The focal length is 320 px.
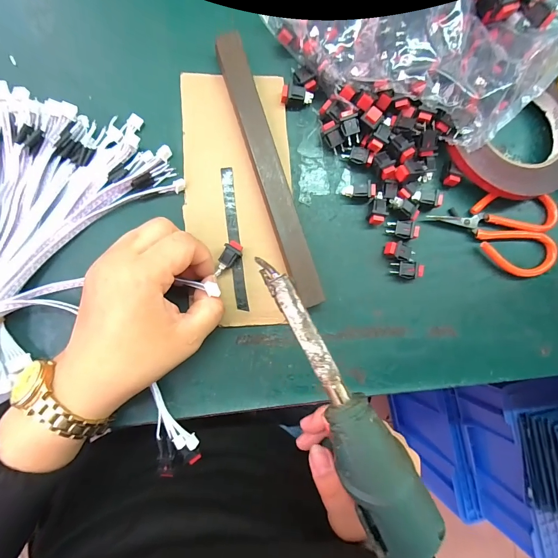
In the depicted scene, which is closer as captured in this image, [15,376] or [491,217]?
[15,376]

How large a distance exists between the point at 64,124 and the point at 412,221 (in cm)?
26.6

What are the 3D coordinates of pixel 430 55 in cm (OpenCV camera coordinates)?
(10.9, -16.1, 23.3)

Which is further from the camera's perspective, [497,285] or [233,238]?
[497,285]

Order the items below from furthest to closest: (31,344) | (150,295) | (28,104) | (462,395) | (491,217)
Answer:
(462,395)
(491,217)
(31,344)
(28,104)
(150,295)

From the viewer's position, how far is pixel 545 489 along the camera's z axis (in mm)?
575

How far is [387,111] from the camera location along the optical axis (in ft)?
0.85

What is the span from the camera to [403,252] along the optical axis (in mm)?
261

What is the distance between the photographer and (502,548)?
120.7cm

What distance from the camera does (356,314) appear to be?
0.26 m

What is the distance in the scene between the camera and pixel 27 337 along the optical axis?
0.23 m

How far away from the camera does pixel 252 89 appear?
247 mm

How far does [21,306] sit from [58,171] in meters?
0.10

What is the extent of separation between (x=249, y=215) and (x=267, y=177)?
0.03 m

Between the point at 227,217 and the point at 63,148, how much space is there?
0.12 m

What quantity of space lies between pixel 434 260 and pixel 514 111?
0.431 feet

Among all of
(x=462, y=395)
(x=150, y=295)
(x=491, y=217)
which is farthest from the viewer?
(x=462, y=395)

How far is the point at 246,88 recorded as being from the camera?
246mm

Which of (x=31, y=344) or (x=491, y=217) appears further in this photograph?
(x=491, y=217)

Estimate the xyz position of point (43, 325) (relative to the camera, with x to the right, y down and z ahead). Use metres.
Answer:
(-0.174, 0.034, 0.240)

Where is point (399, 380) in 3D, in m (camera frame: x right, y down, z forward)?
(0.098, 0.083, 0.264)

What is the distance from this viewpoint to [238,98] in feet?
0.81

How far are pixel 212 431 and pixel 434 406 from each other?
0.72 meters
